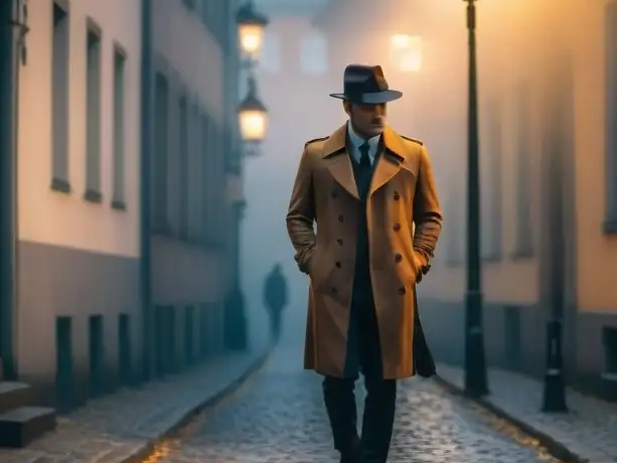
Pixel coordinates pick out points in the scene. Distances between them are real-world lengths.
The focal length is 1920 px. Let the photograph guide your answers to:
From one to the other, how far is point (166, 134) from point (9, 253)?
1185 centimetres

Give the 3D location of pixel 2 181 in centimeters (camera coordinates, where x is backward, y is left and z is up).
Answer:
(-1478, 235, 38)

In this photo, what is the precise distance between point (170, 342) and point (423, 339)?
1639 centimetres

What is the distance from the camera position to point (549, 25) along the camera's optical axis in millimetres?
22741

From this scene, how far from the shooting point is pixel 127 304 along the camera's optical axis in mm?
21824

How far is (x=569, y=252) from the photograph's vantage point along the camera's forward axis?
20.6 meters

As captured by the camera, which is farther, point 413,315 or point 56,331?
point 56,331

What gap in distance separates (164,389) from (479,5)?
1158 centimetres

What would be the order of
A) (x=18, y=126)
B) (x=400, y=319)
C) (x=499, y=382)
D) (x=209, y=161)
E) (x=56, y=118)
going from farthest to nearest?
(x=209, y=161) > (x=499, y=382) > (x=56, y=118) > (x=18, y=126) > (x=400, y=319)

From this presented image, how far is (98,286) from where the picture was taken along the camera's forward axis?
19592mm

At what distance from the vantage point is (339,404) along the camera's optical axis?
32.5ft

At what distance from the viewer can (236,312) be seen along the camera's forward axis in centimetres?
3550

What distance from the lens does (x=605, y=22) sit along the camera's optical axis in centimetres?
1899

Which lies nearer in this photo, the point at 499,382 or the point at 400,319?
the point at 400,319

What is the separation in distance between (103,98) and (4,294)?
5.98 m

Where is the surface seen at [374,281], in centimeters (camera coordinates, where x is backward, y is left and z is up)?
(-978, -34, -25)

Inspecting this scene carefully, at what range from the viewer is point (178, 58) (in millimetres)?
28009

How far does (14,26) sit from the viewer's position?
15.0m

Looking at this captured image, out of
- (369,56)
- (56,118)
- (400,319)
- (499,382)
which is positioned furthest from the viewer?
(369,56)

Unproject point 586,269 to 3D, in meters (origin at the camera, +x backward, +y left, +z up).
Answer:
(-19.59, -2.83, -0.38)

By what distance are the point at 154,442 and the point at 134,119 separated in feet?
31.5

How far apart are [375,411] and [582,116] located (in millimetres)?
10845

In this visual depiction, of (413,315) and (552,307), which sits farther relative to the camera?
(552,307)
